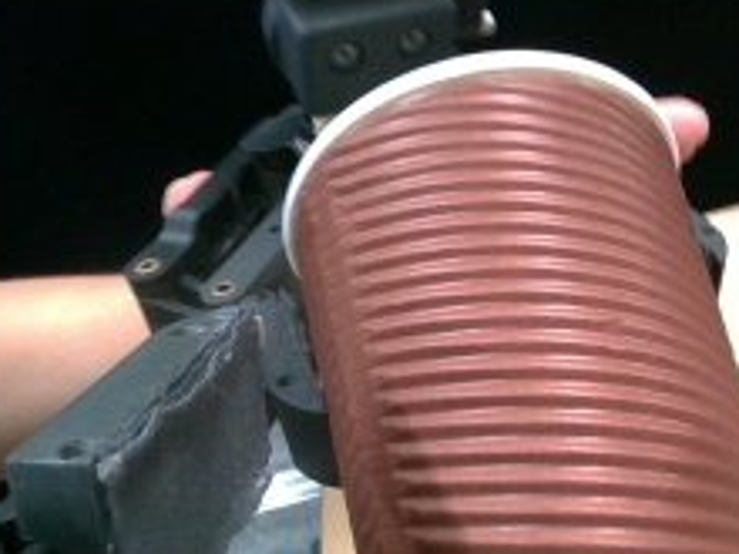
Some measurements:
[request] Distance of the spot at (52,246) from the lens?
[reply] About 126.2 cm.
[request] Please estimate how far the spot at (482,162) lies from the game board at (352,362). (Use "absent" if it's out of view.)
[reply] absent
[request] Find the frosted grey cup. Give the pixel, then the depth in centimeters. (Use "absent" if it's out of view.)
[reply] absent
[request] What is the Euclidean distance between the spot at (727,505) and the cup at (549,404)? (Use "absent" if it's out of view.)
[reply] About 2.9 cm.
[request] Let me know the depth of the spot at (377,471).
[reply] About 10.6 cm.
